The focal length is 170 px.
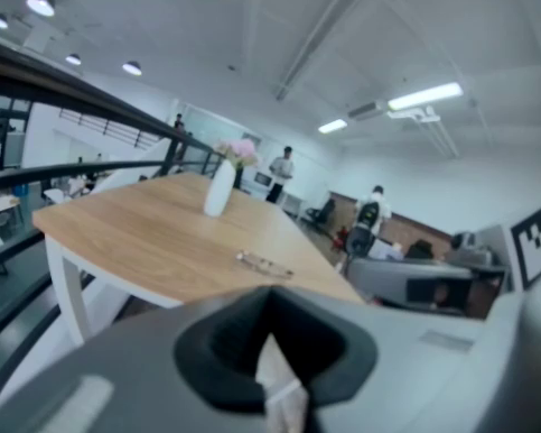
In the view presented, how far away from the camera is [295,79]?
122.92 inches

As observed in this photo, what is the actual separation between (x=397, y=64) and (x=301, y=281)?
334.3cm

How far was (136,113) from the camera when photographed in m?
0.447

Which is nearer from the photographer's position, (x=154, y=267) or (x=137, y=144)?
(x=154, y=267)

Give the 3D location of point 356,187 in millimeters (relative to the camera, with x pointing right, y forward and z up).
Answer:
(2514, 4559, 801)

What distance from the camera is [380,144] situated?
13.568 feet

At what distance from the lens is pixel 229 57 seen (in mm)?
3064

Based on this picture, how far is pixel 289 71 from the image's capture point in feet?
9.741

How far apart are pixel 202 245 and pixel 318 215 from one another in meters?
5.192

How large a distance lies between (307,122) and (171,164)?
17.558ft

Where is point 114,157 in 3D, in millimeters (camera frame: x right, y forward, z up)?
(-4267, 3436, 1521)

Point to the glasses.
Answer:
[263, 264]

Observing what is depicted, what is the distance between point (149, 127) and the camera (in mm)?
574

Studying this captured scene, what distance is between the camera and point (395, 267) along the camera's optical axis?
0.367 ft

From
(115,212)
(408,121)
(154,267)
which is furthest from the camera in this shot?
(408,121)

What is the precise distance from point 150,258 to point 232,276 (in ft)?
0.511

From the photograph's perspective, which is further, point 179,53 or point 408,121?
point 179,53

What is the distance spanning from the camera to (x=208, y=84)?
13.001 ft
